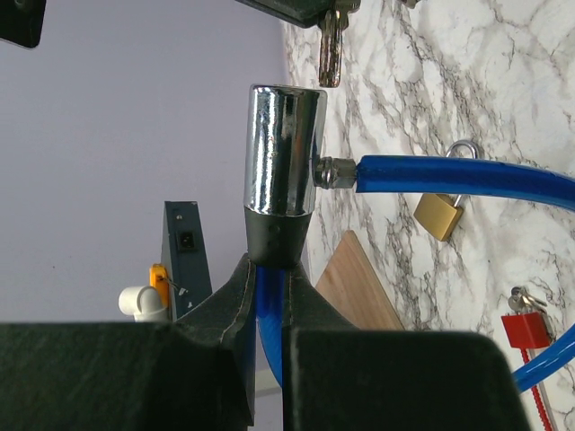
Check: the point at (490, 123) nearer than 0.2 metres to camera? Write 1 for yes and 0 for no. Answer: 0
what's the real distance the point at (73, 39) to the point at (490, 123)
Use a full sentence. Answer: A straight line from the point at (73, 39) to the point at (490, 123) would be 0.766 metres long.
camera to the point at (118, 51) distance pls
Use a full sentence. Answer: The point at (118, 51) sits 0.723 metres from the camera.
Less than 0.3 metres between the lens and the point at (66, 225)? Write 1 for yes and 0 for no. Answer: 0
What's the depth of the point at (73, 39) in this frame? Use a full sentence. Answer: The photo places the point at (73, 39) at a depth of 0.693 metres.
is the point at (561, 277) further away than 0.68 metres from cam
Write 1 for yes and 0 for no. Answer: 0
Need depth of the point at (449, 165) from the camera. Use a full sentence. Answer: The distance from the camera to the point at (449, 165) is 0.113 metres.
